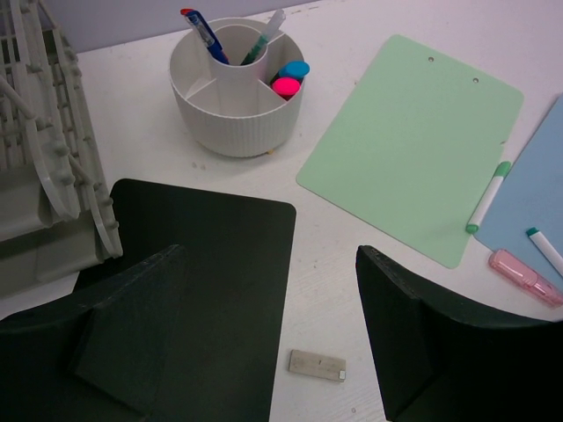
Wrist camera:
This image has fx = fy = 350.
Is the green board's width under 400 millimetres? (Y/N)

Y

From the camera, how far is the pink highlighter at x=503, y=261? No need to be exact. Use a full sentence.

From the viewpoint of this photo, the pink highlighter at x=503, y=261 is 385 millimetres away.

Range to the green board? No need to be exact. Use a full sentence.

From where the picture was taken, the green board is about 445 millimetres away.

